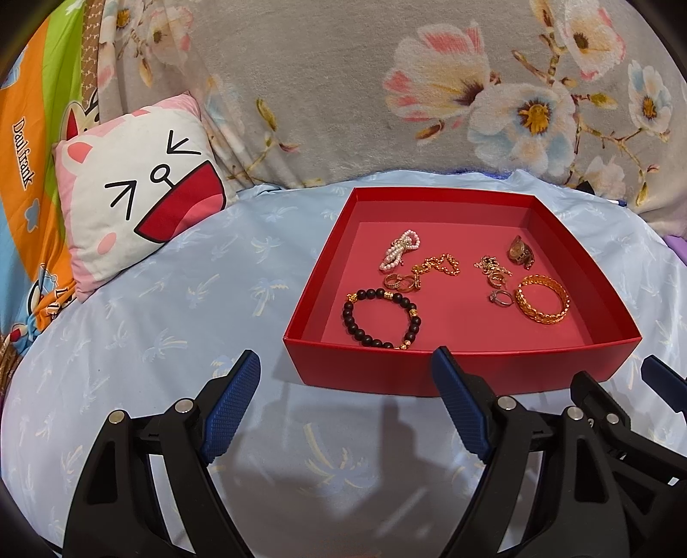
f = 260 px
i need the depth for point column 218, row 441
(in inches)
2.5 in.
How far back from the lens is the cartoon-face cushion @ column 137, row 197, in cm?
31.4 cm.
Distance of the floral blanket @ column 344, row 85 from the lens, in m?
0.346 m.
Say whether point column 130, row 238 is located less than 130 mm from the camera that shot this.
No.
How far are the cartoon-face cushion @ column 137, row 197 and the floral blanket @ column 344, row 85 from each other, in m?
0.381 m.
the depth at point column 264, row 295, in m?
0.247 m.
